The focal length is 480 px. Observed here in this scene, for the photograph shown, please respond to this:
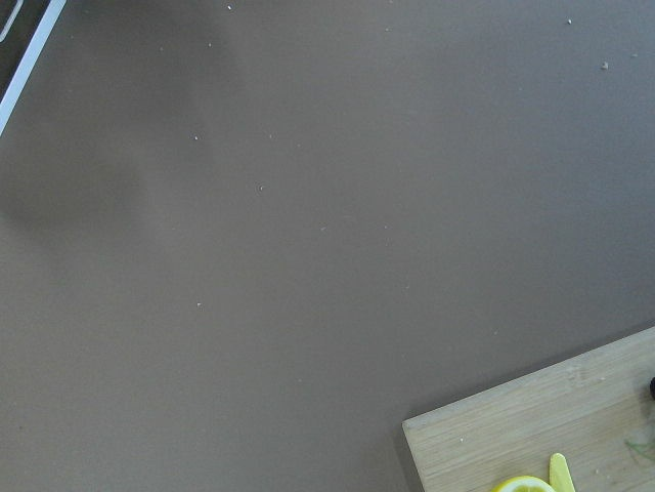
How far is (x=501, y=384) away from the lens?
1.262 feet

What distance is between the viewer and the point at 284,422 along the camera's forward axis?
14.92 inches

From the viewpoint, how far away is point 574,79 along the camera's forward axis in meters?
0.404

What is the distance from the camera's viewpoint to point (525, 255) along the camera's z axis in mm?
396

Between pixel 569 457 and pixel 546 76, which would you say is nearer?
pixel 569 457

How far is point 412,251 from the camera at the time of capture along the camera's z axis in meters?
0.391

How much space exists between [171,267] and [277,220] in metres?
0.092

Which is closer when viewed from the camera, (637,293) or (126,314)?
(126,314)

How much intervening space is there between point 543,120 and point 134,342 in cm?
38.2

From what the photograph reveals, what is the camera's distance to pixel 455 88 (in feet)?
1.304

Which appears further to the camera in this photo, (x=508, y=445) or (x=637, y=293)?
(x=637, y=293)

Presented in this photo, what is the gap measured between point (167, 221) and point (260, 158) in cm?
9.0

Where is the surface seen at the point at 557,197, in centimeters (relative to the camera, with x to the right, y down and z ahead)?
(19.2, -4.3, 39.9)

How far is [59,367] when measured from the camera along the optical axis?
14.59 inches

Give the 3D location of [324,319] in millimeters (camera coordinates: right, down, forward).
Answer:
(-2, 57, 384)

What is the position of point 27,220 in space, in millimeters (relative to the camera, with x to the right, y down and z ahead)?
(-237, -22, 373)

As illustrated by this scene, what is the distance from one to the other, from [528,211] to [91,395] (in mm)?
382

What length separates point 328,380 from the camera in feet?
1.255

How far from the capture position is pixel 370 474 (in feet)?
1.250

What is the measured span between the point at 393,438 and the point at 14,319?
1.026ft

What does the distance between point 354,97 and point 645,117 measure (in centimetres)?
25.1
